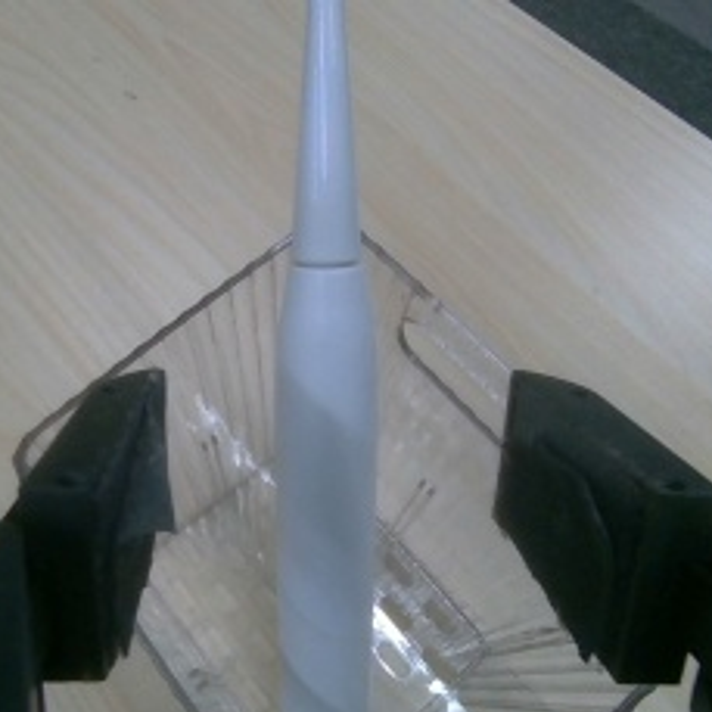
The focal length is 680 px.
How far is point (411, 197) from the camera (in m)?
0.306
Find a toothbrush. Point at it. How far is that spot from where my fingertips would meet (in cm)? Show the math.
Where the fingertips would meet: pixel (325, 412), depth ≈ 11.2 cm
Toothbrush: pixel (324, 424), depth ≈ 14.3 cm
Ahead = object depth - fingertip depth = 14.3 - 11.2 = 3.1 cm
Right of the fingertips ≈ 0.2 cm
Down from the fingertips ≈ 0.4 cm
Straight-line distance = sqrt(ahead^2 + right^2 + down^2) = sqrt(3.1^2 + 0.2^2 + 0.4^2) = 3.1 cm
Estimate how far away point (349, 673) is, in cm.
16.2
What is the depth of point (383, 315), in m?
0.159
